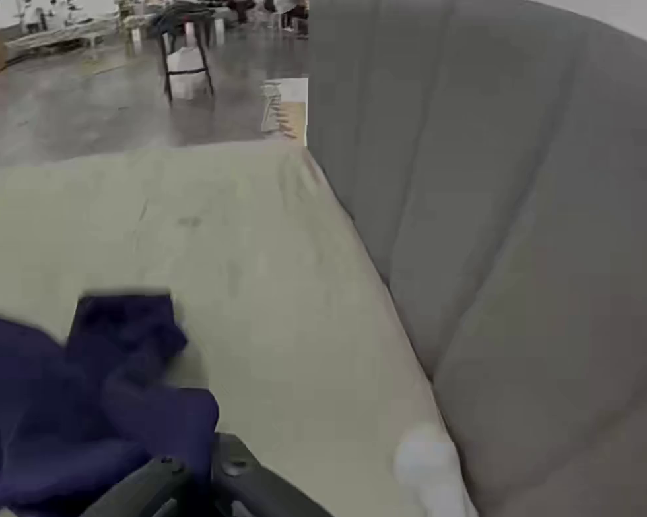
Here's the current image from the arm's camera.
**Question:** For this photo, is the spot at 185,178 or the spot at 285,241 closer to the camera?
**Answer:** spot at 285,241

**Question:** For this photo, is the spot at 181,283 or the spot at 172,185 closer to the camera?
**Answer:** spot at 181,283

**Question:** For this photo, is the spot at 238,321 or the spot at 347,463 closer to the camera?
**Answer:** spot at 347,463

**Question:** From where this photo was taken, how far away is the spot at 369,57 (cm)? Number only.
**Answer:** 47.7

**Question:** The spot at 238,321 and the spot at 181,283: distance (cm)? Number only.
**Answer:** 10.1

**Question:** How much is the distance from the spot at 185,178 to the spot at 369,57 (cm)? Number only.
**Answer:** 41.3

